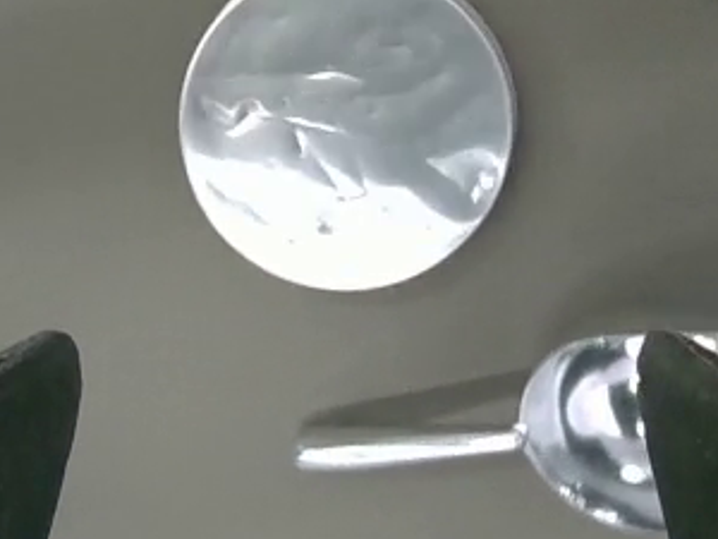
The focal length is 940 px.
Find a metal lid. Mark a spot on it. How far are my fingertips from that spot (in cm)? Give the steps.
Where the fingertips would meet: pixel (354, 360), depth: about 14.9 cm
Metal lid: pixel (348, 104), depth: about 25.1 cm
Ahead = object depth - fingertip depth = 25.1 - 14.9 = 10.2 cm
Right of the fingertips: about -0.4 cm
Down from the fingertips: about -5.5 cm
Total distance = sqrt(ahead^2 + right^2 + down^2) = sqrt(10.2^2 + (-0.4)^2 + (-5.5)^2) = 11.6 cm
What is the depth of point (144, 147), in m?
0.258
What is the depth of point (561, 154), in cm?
25.0
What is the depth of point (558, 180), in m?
0.252
